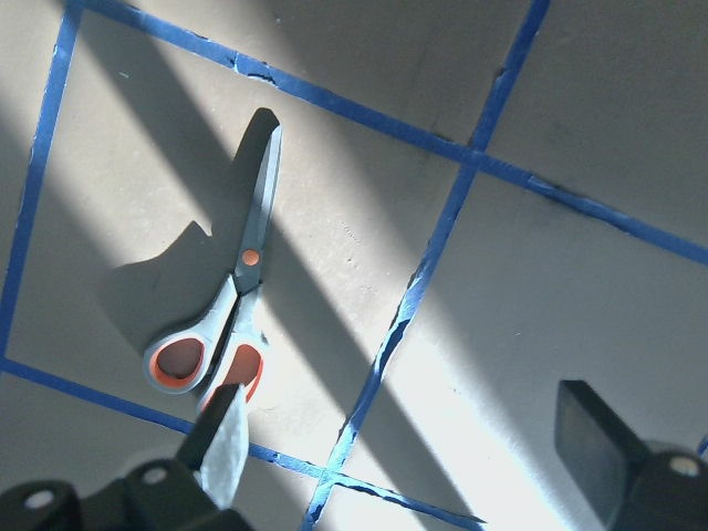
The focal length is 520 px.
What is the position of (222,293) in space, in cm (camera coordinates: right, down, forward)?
(-8.4, 1.8, 31.1)

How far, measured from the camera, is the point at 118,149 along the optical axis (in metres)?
0.30

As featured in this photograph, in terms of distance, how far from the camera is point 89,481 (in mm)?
351

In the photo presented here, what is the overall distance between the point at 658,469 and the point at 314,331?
247mm

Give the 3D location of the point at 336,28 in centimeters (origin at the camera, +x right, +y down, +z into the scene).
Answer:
(-1.5, -13.1, 28.8)

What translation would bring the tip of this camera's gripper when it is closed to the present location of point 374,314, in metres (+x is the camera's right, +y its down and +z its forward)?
(-0.004, -0.006, 0.169)

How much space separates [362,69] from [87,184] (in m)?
0.17

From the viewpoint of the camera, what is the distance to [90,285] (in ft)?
1.04

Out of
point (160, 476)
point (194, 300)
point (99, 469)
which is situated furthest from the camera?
point (99, 469)

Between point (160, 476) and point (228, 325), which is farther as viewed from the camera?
point (228, 325)

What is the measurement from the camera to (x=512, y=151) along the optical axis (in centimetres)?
30.7

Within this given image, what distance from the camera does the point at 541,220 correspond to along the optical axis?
12.49 inches

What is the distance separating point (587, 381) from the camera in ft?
1.13

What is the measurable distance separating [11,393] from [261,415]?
162 millimetres

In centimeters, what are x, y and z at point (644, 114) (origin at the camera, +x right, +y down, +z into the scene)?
(16.6, -8.8, 30.4)

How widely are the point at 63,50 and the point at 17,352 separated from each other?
7.37 inches

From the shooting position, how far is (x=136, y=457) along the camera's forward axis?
1.139ft

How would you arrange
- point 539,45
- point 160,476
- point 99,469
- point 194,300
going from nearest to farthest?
point 160,476
point 539,45
point 194,300
point 99,469

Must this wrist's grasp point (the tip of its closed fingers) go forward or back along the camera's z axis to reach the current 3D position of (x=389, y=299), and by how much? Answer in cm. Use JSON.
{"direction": "forward", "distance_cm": 16.7}

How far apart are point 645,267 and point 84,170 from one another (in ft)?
1.14

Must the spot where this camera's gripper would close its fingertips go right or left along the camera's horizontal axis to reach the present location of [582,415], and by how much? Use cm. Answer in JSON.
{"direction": "right", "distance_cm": 4.1}

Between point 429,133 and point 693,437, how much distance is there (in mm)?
278

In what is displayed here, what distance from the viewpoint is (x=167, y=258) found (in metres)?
0.32

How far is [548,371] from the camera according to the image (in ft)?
1.12

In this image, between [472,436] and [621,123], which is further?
[472,436]

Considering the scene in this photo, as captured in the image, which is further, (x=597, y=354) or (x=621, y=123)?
(x=597, y=354)

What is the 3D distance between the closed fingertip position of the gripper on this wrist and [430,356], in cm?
18.1
